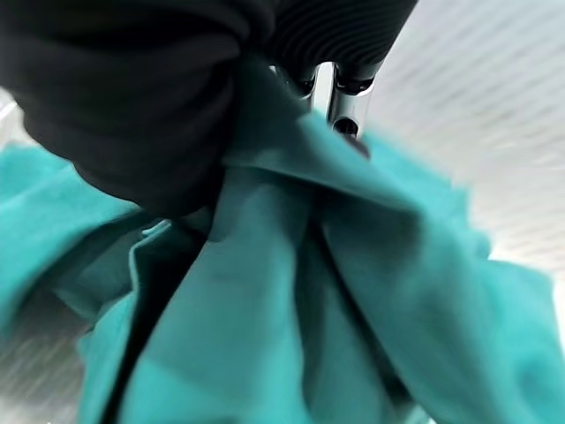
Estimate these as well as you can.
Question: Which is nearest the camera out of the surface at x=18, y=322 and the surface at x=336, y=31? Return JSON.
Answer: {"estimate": "surface at x=336, y=31"}

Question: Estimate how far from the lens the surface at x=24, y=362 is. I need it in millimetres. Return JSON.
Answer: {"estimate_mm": 161}

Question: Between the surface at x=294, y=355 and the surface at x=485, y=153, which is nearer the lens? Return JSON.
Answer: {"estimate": "surface at x=294, y=355"}

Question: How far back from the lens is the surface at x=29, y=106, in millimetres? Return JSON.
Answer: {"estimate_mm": 66}

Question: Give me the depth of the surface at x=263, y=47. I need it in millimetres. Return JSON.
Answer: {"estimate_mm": 84}

